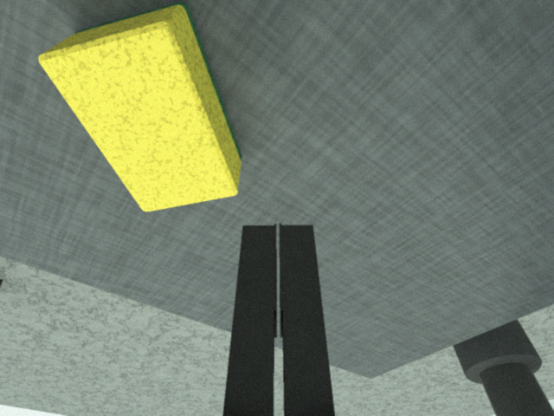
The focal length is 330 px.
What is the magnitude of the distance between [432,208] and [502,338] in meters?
0.274

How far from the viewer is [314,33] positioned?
0.543 feet

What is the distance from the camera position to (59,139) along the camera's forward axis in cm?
20.6

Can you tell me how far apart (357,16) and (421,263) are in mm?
217

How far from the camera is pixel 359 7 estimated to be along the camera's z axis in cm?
15.8

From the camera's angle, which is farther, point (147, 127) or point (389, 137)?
point (389, 137)

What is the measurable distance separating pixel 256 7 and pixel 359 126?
0.288ft

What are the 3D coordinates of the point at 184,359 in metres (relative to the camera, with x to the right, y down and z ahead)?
(-0.733, 1.201, 2.601)

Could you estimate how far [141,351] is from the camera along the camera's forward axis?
8.195 feet

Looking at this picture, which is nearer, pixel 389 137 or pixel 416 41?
pixel 416 41

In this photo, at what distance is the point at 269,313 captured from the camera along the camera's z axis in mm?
100

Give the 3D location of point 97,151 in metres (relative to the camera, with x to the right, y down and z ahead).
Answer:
(-0.116, -0.037, 0.211)

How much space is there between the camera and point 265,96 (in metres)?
0.188

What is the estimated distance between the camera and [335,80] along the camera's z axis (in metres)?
0.182

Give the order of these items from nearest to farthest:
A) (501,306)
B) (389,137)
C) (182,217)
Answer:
(389,137) → (182,217) → (501,306)

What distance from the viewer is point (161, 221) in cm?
25.5

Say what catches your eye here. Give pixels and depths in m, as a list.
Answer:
- sponge [151,106]: 0.150 m
